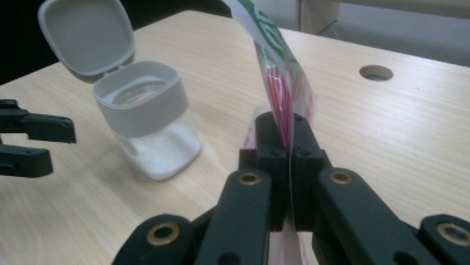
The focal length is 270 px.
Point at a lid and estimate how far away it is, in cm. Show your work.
Location: (82, 16)
Opposite edges: (53, 48), (124, 13)
Size in the image = √((124 - 53)² + (48 - 13)²) = 79 px
Actual size ≈ 7.3 cm
Distance = focal length · actual size / size in the image = 270 · 7.3 / 79 = 24.9 cm
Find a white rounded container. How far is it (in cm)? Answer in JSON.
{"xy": [154, 151], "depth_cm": 26.6}
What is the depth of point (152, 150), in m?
0.264
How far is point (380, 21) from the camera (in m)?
2.177
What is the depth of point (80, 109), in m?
0.413
